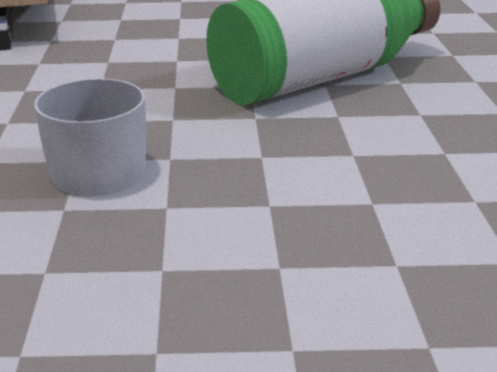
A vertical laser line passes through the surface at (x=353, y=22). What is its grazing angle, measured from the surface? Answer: 27 deg.
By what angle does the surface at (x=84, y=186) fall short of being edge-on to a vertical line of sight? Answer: 6 deg.
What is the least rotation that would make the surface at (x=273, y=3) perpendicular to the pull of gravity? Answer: 14 deg.
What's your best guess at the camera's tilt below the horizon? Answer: 30 deg.
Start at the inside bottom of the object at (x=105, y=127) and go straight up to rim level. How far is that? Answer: 0.03 m.
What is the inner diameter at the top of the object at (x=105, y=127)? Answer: 0.05 m.
